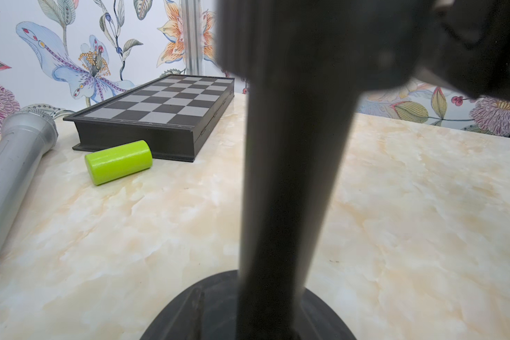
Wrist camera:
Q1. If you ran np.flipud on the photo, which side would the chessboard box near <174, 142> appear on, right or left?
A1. Left.

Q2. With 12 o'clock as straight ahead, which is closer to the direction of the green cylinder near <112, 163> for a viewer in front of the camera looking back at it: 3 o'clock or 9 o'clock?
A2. 3 o'clock.

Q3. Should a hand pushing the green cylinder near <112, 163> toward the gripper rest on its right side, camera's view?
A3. No.

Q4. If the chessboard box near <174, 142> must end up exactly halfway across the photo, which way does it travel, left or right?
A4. Right.

